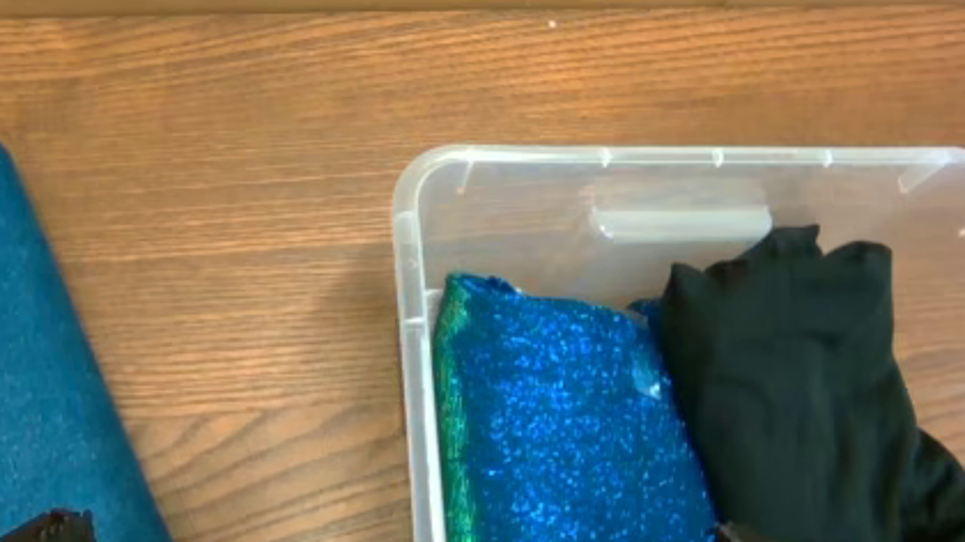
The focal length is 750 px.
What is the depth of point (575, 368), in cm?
35.1
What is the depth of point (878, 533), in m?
0.327
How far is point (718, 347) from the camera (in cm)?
32.5
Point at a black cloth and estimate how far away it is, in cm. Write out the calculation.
Position in the image: (830, 471)
Edges: (716, 500), (916, 425)
Span in the image = sqrt((916 - 716)^2 + (500 - 425)^2) = 214 px
True span: about 10.0 cm
Depth = focal length * true span / span in the image = 750 * 10.0 / 214 = 35.0 cm
